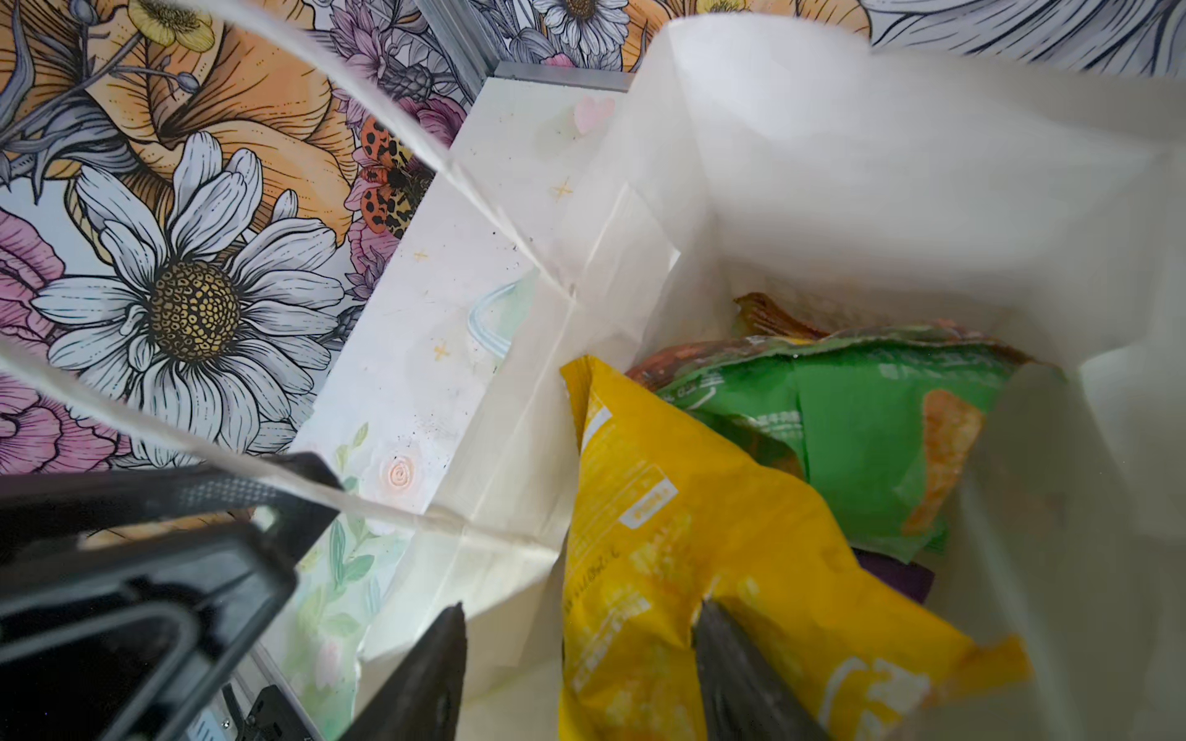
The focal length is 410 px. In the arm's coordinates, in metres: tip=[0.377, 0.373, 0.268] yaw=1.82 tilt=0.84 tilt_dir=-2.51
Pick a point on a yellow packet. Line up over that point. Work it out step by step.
Yellow packet: at (674, 514)
Spot straight below the gripper: (586, 624)
Gap right in the picture ≈ 0.022 m
Gap up in the picture ≈ 0.023 m
Picture right, in the arm's axes = (cos(yaw), sin(yaw)) = (cos(1.82), sin(1.82)) = (-0.247, 0.969)
Picture up, in the arm's axes = (-sin(yaw), cos(yaw)) = (-0.969, -0.247)
Move = gap right × picture right + gap up × picture up = 0.022 × (-0.247, 0.969) + 0.023 × (-0.969, -0.247) = (-0.028, 0.016) m
Goal = tip + move = (0.377, 0.373) + (-0.028, 0.016) = (0.349, 0.389) m
Length of the move = √((-0.028)² + 0.016²) = 0.032 m
Lined up already (within 0.02 m)? 0.032 ≥ 0.02, so no
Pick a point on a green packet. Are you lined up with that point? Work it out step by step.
Green packet: at (853, 436)
Spot straight below the gripper: (586, 624)
Gap right in the picture ≈ 0.068 m
Gap up in the picture ≈ 0.043 m
Picture right, in the arm's axes = (cos(yaw), sin(yaw)) = (cos(1.82), sin(1.82)) = (-0.247, 0.969)
Picture up, in the arm's axes = (-sin(yaw), cos(yaw)) = (-0.969, -0.247)
Move = gap right × picture right + gap up × picture up = 0.068 × (-0.247, 0.969) + 0.043 × (-0.969, -0.247) = (-0.058, 0.055) m
Goal = tip + move = (0.377, 0.373) + (-0.058, 0.055) = (0.319, 0.428) m
Length of the move = √((-0.058)² + 0.055²) = 0.080 m
Lined up (within 0.02 m)? 0.080 ≥ 0.02, so no
